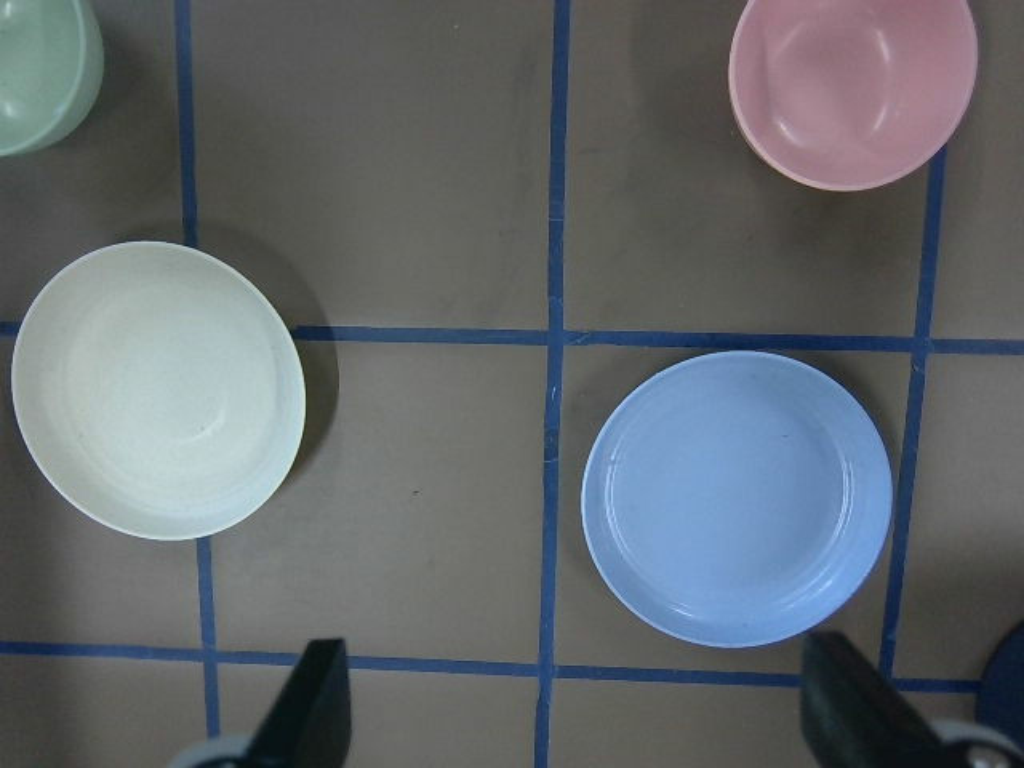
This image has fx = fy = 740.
If you counted objects on each side of the photo's vertical midline, which side's count, right or left, would include the cream plate seen at column 157, row 388?
left
If the image is split into two equal columns numbered 0 and 1 from the right, which holds the blue plate seen at column 736, row 498, column 1 or column 0?
column 0
